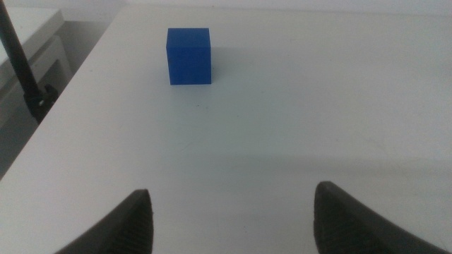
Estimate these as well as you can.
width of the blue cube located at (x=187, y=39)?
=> Somewhere near 1.9 inches.
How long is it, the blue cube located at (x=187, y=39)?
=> That's around 2.7 inches.
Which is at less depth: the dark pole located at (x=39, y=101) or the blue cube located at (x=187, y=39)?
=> That's the blue cube.
